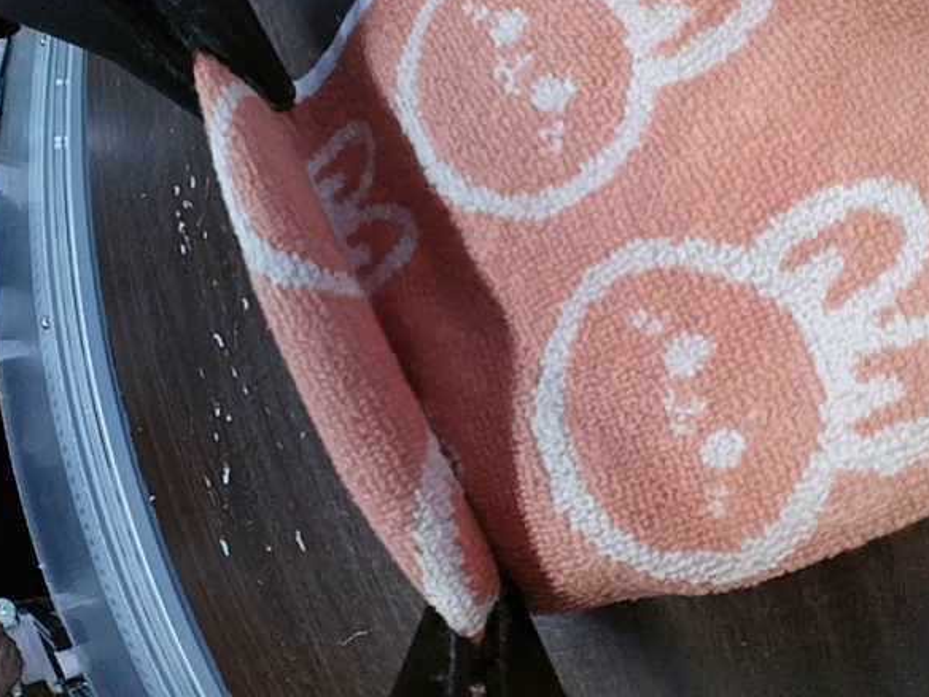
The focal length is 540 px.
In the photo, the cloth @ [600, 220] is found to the right of the gripper.
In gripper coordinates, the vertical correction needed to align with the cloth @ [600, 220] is 6.8 centimetres up.
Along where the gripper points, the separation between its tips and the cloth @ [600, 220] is 1.5 centimetres.
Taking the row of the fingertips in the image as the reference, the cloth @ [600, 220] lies above it.
